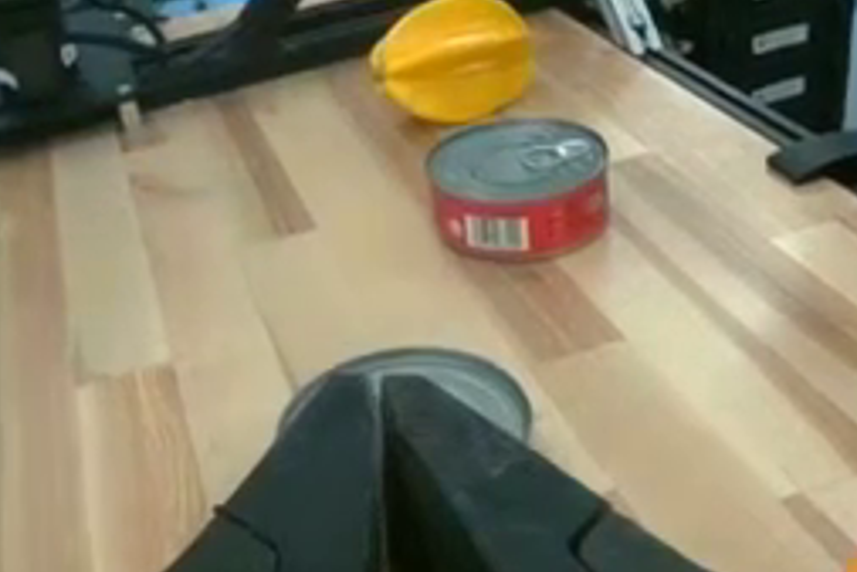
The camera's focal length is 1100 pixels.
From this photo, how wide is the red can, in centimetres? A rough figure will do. 8 cm
